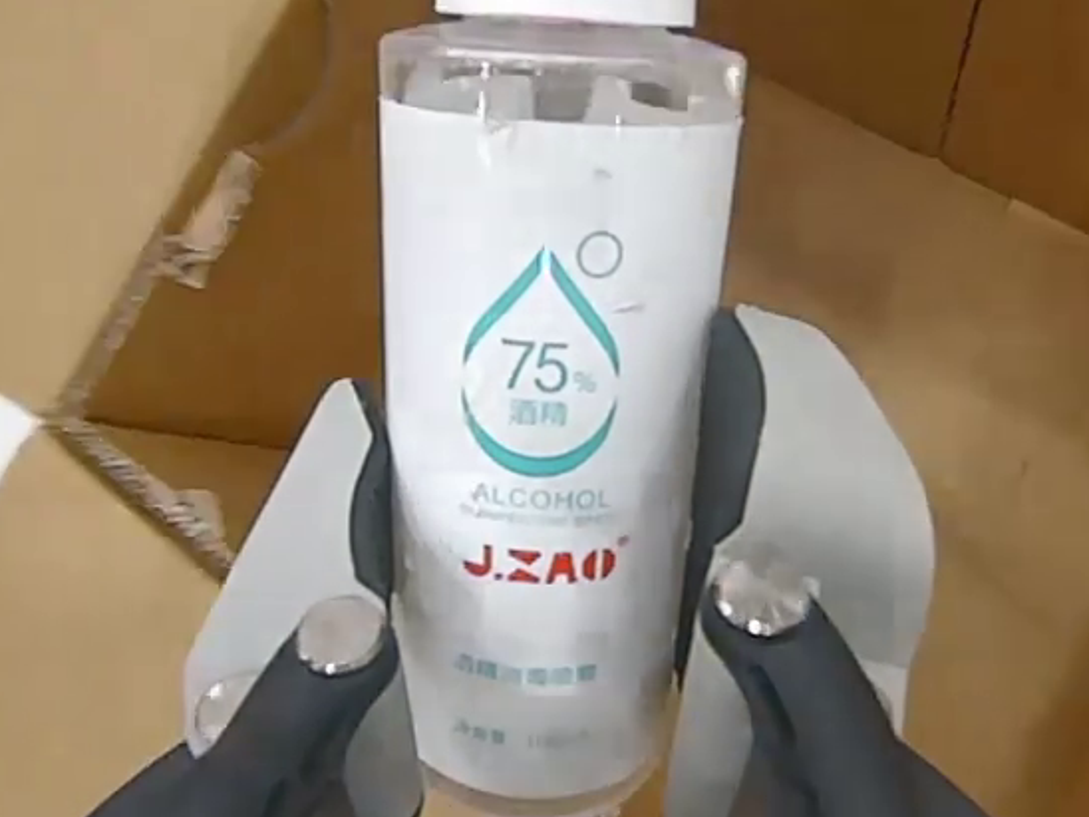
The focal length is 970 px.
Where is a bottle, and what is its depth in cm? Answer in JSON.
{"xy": [559, 138], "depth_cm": 8.4}
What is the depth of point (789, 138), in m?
0.37
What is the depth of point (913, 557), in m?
0.09
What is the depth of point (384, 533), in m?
0.10
